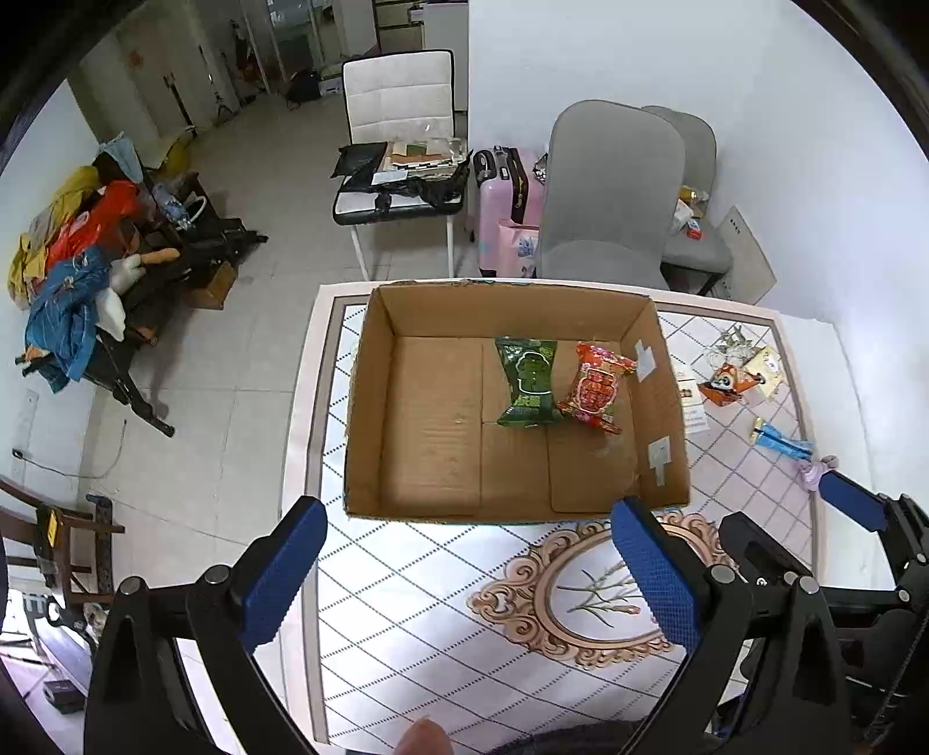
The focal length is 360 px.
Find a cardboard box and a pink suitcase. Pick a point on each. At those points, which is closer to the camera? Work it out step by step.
Cardboard box: pixel (427, 455), depth ≈ 41.7 cm
Pink suitcase: pixel (511, 192), depth ≈ 97.0 cm
Depths: 41.7 < 97.0
Answer: cardboard box
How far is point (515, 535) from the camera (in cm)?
39.2
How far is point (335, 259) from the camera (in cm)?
146.1
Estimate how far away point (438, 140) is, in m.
1.063
